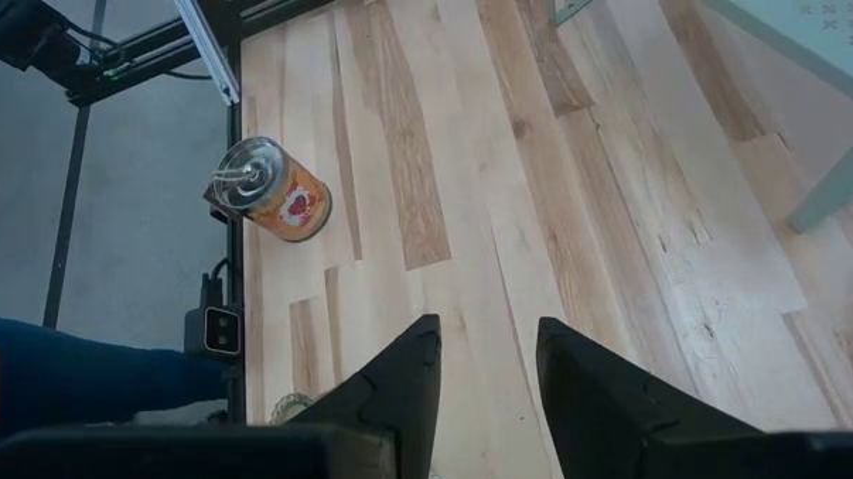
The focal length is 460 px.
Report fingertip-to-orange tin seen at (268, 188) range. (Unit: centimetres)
36.8 cm
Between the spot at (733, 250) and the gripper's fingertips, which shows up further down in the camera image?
the gripper's fingertips
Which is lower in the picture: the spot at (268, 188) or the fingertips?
the fingertips
